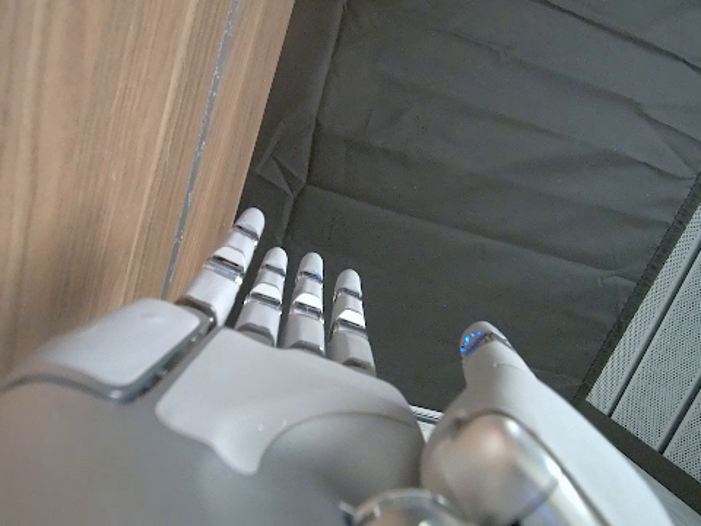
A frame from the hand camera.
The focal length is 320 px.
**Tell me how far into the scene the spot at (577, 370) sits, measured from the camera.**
0.783 meters

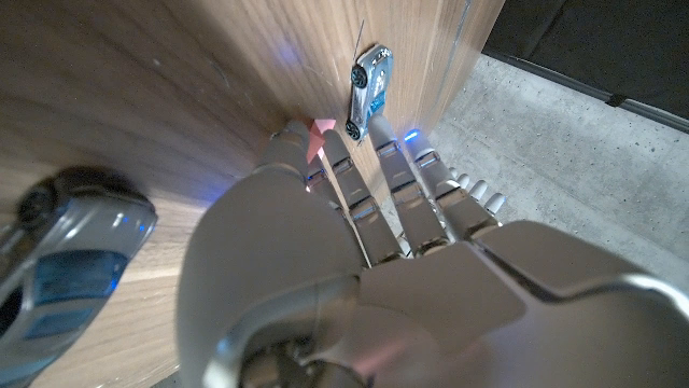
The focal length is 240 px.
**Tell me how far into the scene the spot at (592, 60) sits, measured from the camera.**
0.514 meters

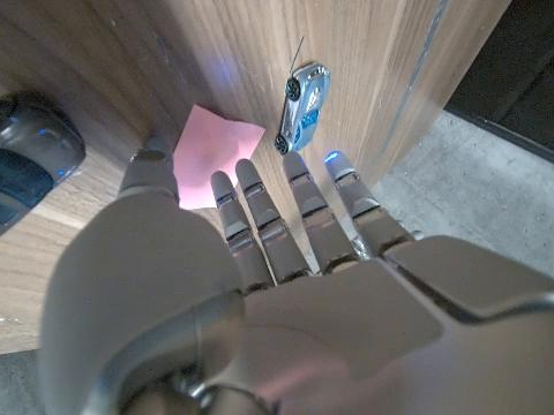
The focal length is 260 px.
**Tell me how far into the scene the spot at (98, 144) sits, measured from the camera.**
0.115 meters

